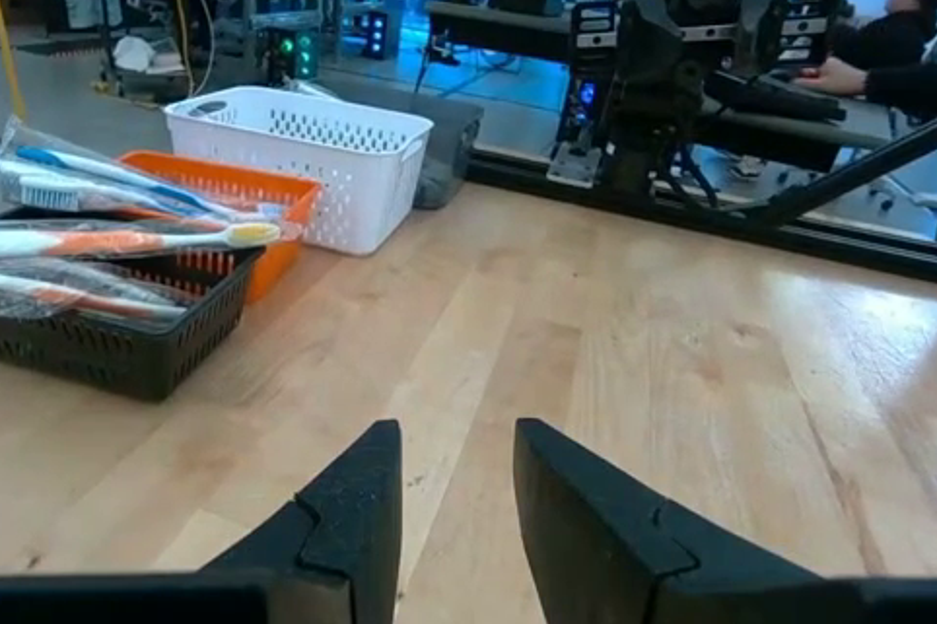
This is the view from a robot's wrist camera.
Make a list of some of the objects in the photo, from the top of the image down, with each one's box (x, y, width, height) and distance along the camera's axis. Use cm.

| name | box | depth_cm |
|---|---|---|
| gray plastic bin | [319, 74, 165, 136] | 58.5 |
| white plastic basket | [165, 87, 269, 168] | 45.0 |
| orange plastic basket | [121, 152, 202, 151] | 47.2 |

